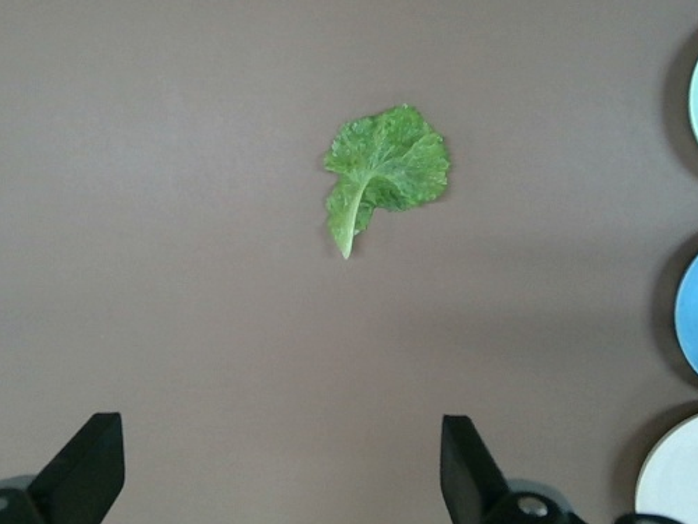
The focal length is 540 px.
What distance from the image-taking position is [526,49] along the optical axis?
57.4 centimetres

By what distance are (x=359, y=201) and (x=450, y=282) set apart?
0.135m

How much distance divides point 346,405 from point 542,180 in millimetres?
329

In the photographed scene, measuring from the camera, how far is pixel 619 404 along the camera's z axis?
0.620m

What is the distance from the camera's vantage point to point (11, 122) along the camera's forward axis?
1.933ft

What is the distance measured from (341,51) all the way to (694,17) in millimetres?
366

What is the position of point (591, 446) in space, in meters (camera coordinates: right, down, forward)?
(0.270, 0.205, 0.627)

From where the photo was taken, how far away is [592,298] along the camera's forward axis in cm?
60.6

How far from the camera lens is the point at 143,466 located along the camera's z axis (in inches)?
25.14

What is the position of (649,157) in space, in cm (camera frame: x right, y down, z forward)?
(31.8, -11.2, 58.6)

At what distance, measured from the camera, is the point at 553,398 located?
620 mm

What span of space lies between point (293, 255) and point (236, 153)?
0.130m

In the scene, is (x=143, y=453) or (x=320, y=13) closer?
(x=320, y=13)

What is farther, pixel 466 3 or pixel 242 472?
pixel 242 472

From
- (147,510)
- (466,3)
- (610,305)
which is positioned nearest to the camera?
(466,3)

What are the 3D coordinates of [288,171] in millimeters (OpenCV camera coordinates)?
(-68, -101, 593)

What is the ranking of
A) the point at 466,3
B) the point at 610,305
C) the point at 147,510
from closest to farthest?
the point at 466,3 < the point at 610,305 < the point at 147,510

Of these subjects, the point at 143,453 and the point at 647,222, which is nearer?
the point at 647,222

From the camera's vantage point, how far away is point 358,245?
60.2 cm

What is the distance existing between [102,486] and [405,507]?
566 mm

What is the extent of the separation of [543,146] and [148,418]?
1.782 ft

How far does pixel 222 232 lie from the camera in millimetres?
603

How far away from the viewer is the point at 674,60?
1.881 feet
